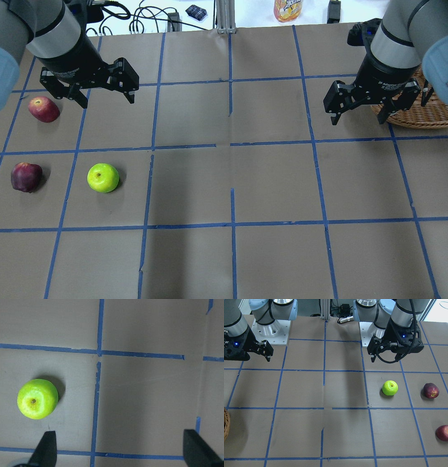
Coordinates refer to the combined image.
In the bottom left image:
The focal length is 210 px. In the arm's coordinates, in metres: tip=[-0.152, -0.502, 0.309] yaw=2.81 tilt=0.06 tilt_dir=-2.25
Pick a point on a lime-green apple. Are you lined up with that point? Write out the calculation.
Lime-green apple: pixel (37, 399)
Where the gripper would land: (106, 377)
Offset right in the image ≈ -0.137 m
Offset up in the image ≈ -0.031 m
Image right, in the arm's axes = (cos(yaw), sin(yaw)) = (cos(2.81), sin(2.81)) = (-0.946, 0.326)
Image up, in the arm's axes = (-sin(yaw), cos(yaw)) = (-0.326, -0.946)
Move = offset right × image right + offset up × image up = -0.137 × (-0.946, 0.326) + (-0.031) × (-0.326, -0.946) = (0.140, -0.015) m
Target = tip + move = (-0.152, -0.502) + (0.140, -0.015) = (-0.012, -0.517) m
Length of the move = √(0.140² + (-0.015)²) = 0.141 m
Lined up (within 0.02 m)? 0.141 ≥ 0.02, so no
